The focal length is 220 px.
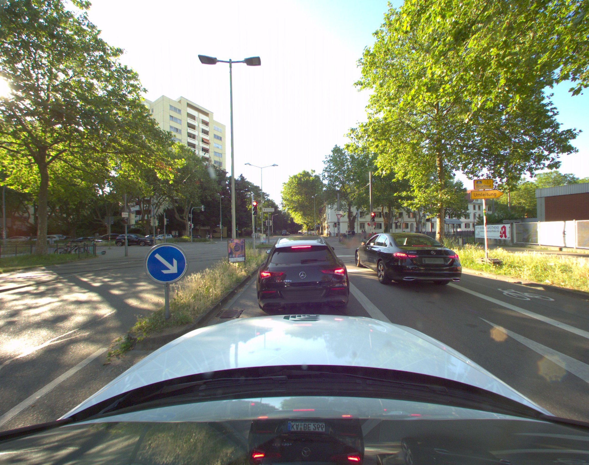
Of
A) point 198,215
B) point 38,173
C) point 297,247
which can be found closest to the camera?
point 297,247

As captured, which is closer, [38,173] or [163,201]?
[38,173]

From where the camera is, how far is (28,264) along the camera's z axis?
12035mm

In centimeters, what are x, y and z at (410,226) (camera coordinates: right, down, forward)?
(3097, -131, 6096)

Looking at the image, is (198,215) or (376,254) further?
(198,215)

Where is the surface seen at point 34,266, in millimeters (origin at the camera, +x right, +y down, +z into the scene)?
(-13852, 1815, 11555)

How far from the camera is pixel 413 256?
5.30 m

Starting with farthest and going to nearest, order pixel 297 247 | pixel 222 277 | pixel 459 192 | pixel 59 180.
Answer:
pixel 59 180 → pixel 459 192 → pixel 222 277 → pixel 297 247

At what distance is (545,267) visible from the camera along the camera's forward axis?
286 inches

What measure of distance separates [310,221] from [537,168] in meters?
50.6

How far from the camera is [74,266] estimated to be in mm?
11623

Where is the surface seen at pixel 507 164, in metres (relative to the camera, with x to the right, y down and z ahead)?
(13.59, -4.27, 14.33)

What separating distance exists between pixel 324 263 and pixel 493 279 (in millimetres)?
6345

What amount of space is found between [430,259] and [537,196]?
81.3ft

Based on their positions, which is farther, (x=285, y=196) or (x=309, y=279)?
(x=285, y=196)

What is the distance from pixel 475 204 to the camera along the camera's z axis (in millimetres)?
71221

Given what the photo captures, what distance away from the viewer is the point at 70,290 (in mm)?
6538

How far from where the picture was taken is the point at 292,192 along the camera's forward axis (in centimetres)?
6468

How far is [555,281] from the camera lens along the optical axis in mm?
5816

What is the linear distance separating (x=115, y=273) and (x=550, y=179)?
11813 cm

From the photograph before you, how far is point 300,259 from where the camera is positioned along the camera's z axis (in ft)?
12.6

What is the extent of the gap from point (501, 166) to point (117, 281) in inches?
894

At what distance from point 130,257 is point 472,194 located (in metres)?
20.1
